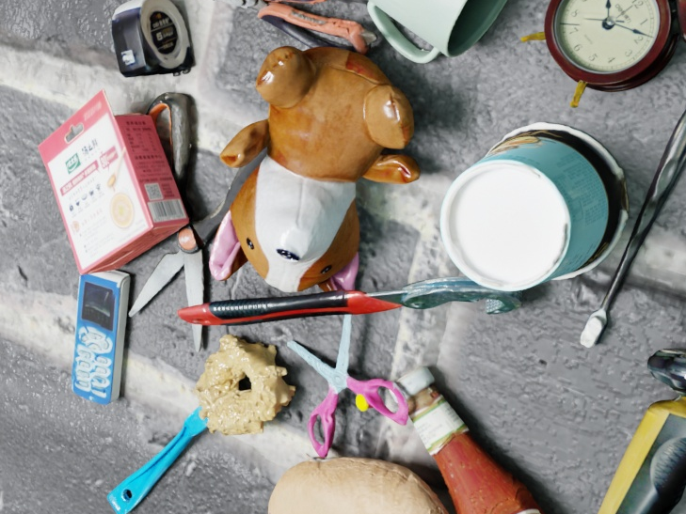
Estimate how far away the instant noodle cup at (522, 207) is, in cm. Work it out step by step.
Edges: (440, 208), (628, 208)
Actual size across the view ~ 12.1 cm
Size in pixels = 628 - 440 = 188 px
Focal length ~ 860 px
Depth = focal length * actual size / size in pixels = 860 * 12.1 / 188 = 55.4 cm
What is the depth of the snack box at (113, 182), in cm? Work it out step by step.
Edges: (86, 103), (138, 256)
Actual size across the view ~ 14.0 cm
Size in pixels = sqrt((138 - 86)**2 + (256 - 103)**2) = 162 px
Depth = focal length * actual size / size in pixels = 860 * 14.0 / 162 = 74.3 cm
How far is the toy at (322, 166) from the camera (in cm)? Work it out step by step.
Edges: (320, 46), (322, 288)
Actual size across the view ~ 17.8 cm
Size in pixels = sqrt((322 - 320)**2 + (288 - 46)**2) = 242 px
Depth = focal length * actual size / size in pixels = 860 * 17.8 / 242 = 63.3 cm
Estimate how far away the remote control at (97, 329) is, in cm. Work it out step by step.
Edges: (106, 271), (93, 401)
Actual size across the view ~ 12.1 cm
Size in pixels = sqrt((106 - 93)**2 + (401 - 271)**2) = 131 px
Depth = focal length * actual size / size in pixels = 860 * 12.1 / 131 = 79.4 cm
